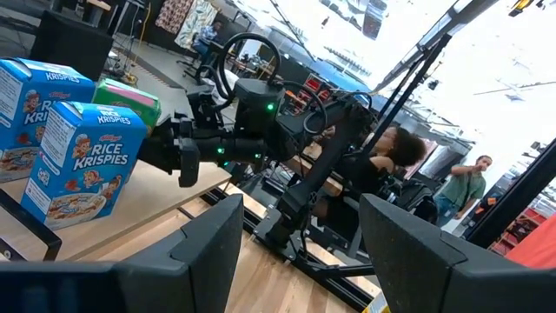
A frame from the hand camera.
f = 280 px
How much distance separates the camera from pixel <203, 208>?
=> Around 29.1 inches.
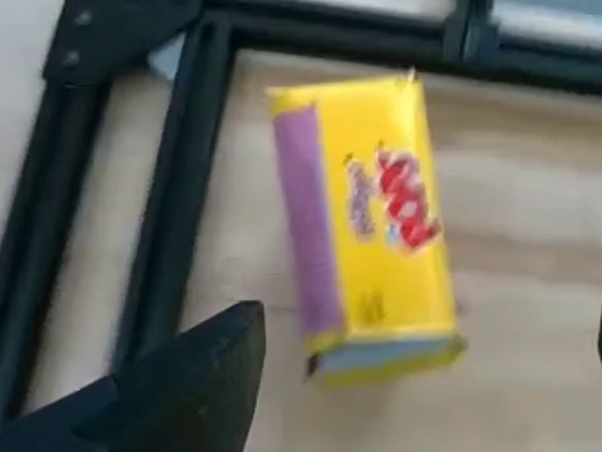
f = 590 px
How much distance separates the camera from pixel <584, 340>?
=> Around 9.8 inches.
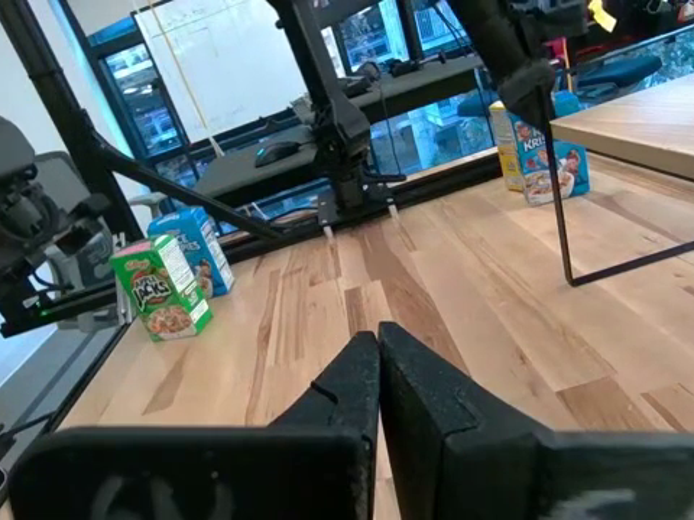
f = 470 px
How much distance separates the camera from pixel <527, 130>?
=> Around 23.3 inches.
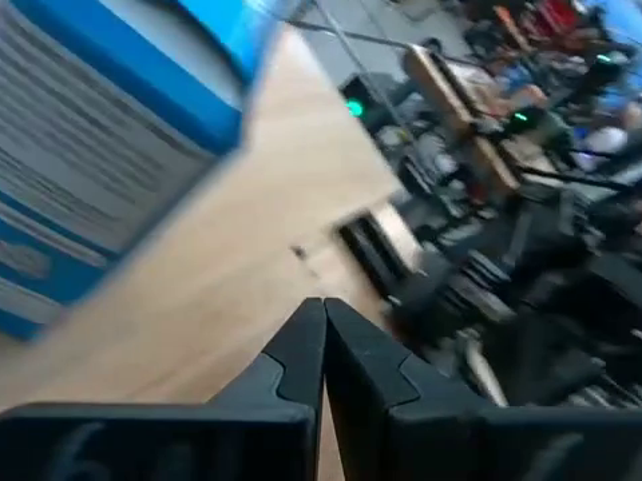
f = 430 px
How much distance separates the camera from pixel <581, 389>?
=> Around 13.2 inches.
